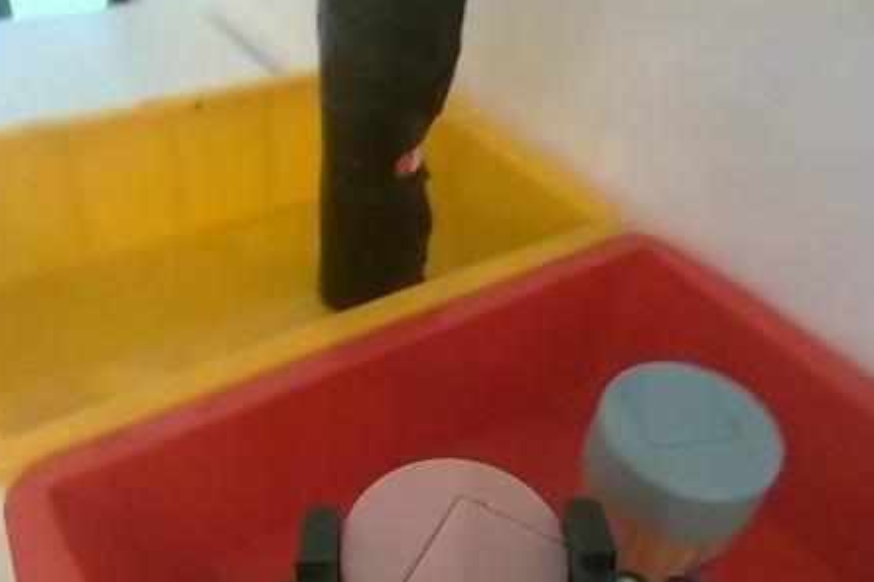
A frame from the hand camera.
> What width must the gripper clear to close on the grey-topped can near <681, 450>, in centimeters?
About 4.6cm across.
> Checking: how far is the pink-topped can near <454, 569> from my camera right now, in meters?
The depth is 0.162m.
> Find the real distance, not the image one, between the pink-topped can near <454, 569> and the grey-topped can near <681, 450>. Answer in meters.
My estimate is 0.072m.
